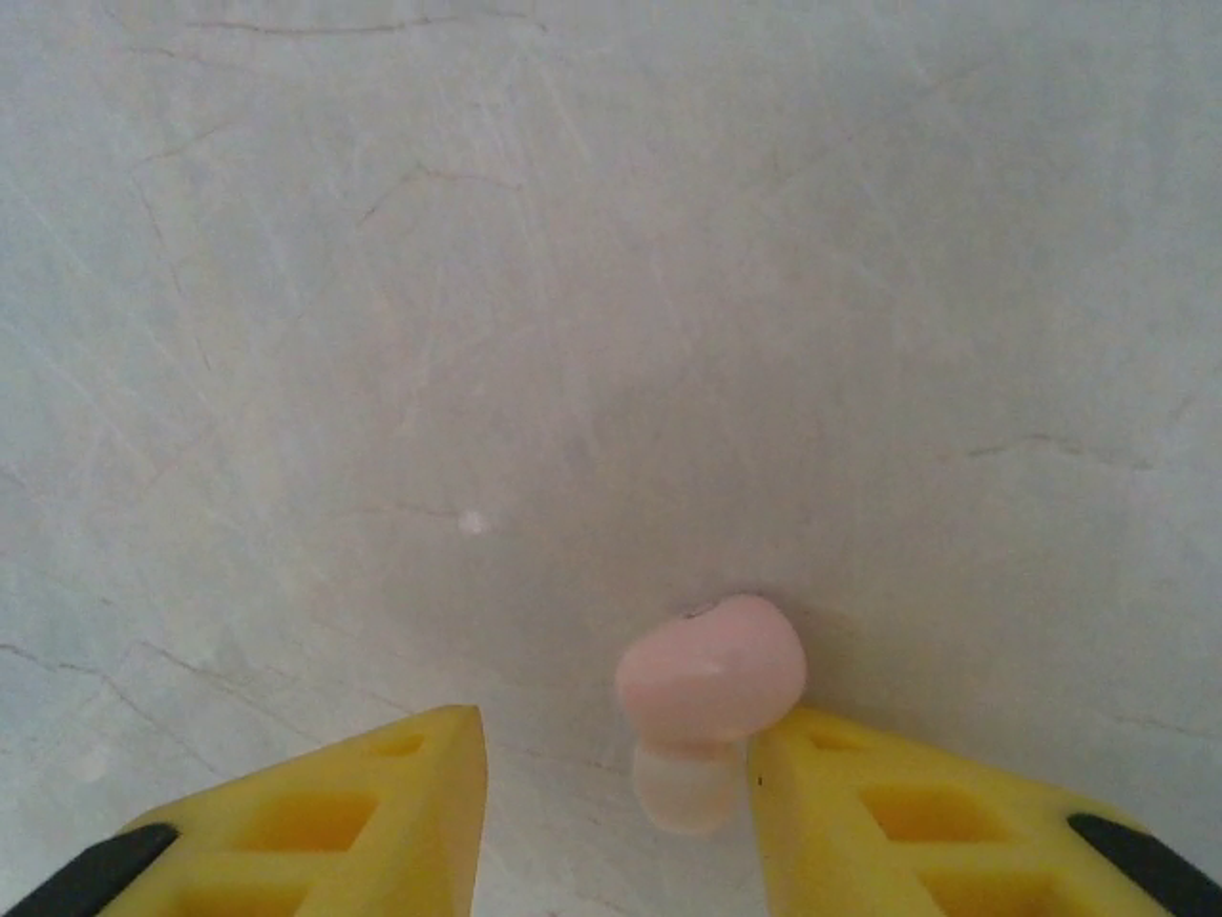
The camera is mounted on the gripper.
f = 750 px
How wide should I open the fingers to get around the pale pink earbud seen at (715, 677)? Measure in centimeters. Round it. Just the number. 2
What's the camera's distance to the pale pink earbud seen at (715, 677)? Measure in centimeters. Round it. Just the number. 8
